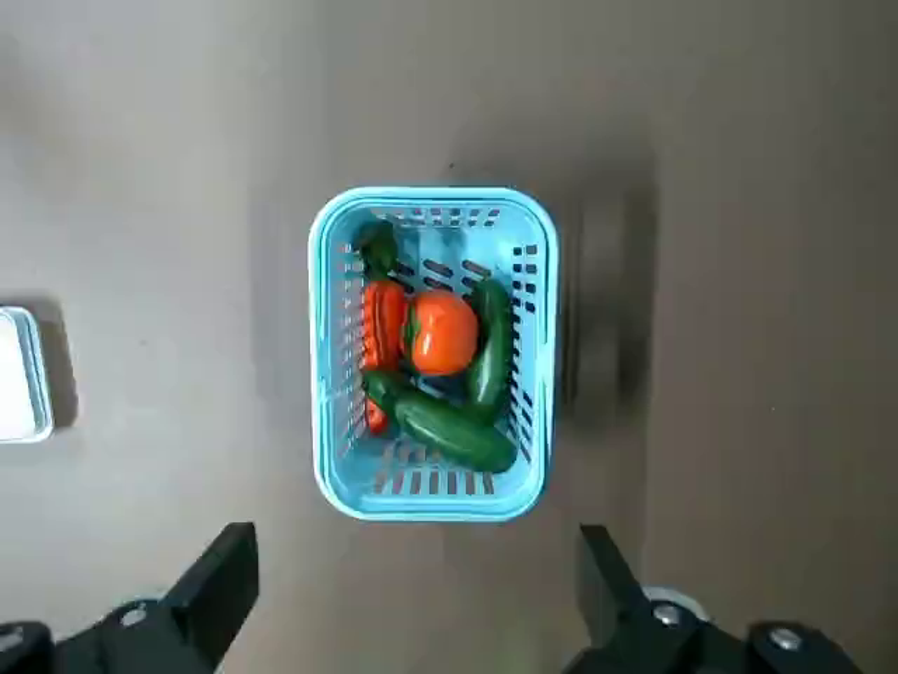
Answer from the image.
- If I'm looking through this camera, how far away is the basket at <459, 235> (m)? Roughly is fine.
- Roughly 0.57 m
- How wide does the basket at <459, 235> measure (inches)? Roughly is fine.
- Roughly 8 in
